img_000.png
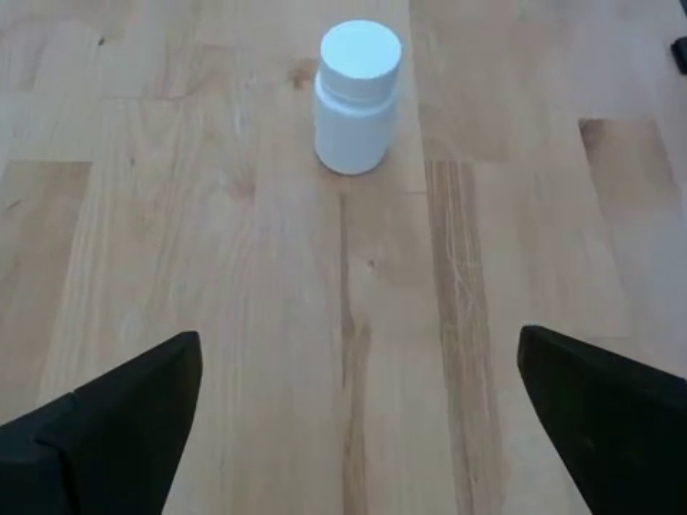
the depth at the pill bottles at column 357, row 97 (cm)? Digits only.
20.6
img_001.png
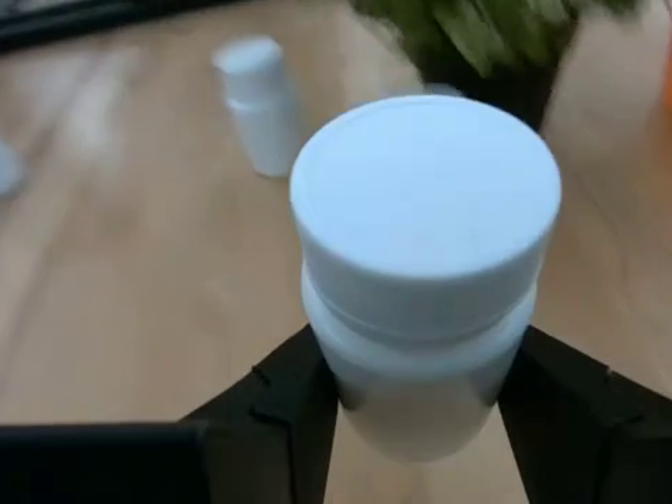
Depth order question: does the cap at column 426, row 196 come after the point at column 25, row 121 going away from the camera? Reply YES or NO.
NO.
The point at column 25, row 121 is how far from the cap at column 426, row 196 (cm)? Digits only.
46.8
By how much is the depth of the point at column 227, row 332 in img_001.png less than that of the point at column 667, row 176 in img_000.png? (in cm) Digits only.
5.3
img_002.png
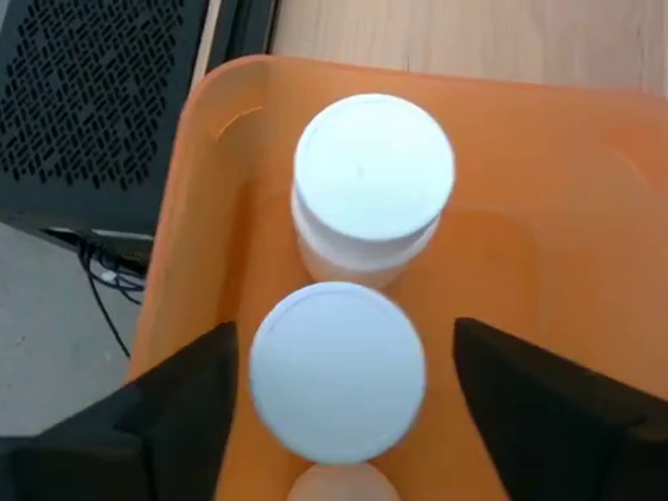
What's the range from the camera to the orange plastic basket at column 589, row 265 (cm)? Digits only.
16.4
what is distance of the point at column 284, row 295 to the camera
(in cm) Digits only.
15.9
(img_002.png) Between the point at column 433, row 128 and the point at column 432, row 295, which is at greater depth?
point at column 432, row 295
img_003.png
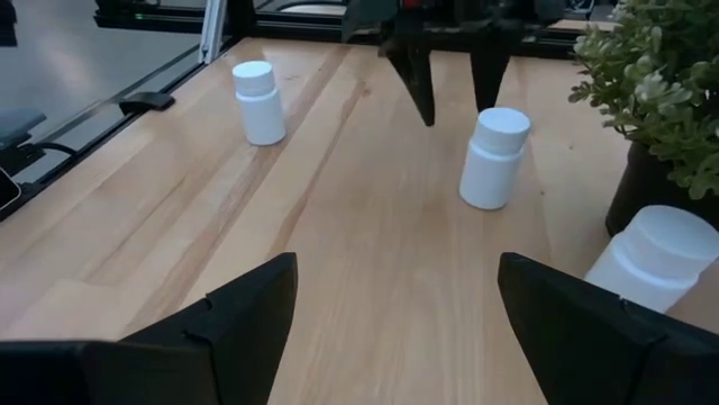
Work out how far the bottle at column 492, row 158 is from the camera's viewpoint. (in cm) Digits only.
25.8
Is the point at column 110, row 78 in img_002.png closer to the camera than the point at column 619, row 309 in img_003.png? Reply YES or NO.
NO.
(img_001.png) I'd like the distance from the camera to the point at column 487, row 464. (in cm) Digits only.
15.5
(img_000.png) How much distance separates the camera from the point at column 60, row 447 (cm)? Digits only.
5.6
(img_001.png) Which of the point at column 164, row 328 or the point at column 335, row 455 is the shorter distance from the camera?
point at column 335, row 455
